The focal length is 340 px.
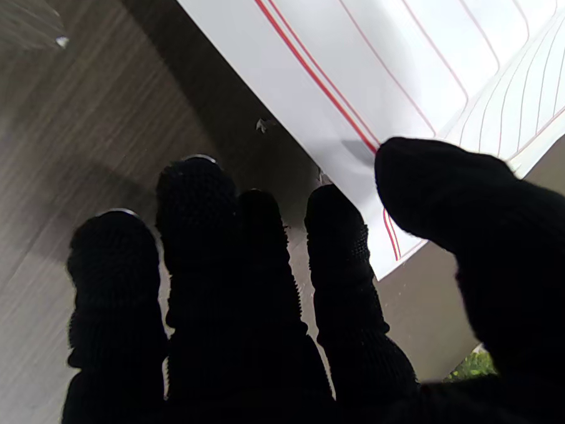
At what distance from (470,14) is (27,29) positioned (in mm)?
149

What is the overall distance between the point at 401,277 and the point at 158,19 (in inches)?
8.24

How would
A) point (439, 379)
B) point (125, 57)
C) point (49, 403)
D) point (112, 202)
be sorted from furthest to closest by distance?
point (439, 379)
point (49, 403)
point (112, 202)
point (125, 57)

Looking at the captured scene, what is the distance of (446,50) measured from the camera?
0.457 feet

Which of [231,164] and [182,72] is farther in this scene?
[231,164]

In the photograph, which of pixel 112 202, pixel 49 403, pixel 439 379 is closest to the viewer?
pixel 112 202

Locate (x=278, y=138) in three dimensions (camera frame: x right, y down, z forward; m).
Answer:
(-0.001, -0.027, 0.125)

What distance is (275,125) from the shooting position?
121mm

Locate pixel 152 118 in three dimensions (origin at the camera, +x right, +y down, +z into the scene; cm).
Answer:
(-3.8, -2.7, 9.9)

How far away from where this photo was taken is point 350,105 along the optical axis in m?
0.132

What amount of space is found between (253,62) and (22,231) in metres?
0.086

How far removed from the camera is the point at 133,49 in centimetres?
8.7

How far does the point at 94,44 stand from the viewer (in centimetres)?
8.2

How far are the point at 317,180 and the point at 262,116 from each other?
1.67 inches

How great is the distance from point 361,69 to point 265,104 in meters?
0.039

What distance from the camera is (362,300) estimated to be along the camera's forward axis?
11.3 centimetres

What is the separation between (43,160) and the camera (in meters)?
0.090

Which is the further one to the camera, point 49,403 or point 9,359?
point 49,403

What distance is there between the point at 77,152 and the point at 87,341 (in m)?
0.051

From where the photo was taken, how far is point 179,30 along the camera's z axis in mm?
90

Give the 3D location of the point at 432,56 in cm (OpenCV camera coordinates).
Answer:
(6.0, -6.2, 13.8)

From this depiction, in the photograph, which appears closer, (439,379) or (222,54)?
(222,54)

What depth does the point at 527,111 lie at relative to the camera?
194mm
